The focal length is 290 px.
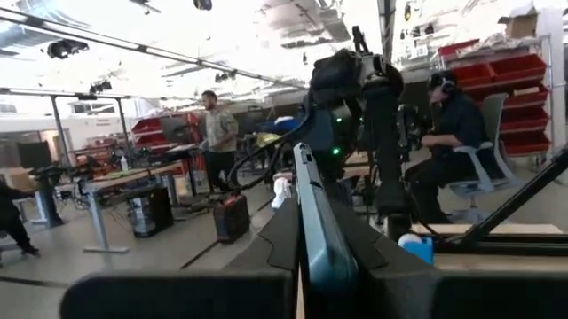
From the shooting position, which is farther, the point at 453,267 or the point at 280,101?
the point at 280,101

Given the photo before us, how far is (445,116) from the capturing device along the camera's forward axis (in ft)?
7.760

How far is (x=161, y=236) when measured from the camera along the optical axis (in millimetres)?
3838

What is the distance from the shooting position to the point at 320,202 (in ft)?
0.282

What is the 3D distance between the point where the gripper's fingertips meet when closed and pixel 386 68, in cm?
59.7

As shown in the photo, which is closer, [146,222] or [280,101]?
[146,222]

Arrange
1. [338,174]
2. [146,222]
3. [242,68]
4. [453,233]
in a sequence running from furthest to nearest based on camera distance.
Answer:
[242,68] → [146,222] → [453,233] → [338,174]

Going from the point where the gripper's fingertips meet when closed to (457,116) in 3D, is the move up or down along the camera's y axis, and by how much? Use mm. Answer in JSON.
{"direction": "up", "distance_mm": 389}

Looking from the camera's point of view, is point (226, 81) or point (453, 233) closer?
point (453, 233)

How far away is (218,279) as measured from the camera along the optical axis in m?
0.035

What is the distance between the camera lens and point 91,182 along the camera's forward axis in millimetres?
3517

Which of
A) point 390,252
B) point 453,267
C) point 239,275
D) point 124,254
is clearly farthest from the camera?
point 124,254

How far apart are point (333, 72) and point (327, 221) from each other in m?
0.397

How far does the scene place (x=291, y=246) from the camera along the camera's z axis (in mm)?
68

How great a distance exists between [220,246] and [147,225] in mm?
1313

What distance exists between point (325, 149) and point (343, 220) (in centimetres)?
31.9

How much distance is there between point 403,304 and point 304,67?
5.655 metres

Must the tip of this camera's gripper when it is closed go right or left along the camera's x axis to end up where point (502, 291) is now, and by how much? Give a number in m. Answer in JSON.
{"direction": "right", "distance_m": 0.017}

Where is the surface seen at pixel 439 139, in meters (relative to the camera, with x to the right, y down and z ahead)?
(1.292, -0.190, 2.403)

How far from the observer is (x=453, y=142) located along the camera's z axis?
2.334 meters

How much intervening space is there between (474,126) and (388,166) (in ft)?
6.680

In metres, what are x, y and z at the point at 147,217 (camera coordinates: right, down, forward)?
(-1.902, 0.764, 3.938)

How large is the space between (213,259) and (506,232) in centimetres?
278.9

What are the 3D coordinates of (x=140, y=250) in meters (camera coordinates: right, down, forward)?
(-1.750, 1.064, 3.439)

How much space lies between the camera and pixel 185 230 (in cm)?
396.8

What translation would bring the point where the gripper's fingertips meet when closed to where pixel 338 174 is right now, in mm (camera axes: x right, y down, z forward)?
(76, 1, 362)

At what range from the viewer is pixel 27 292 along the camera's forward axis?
8.805 ft
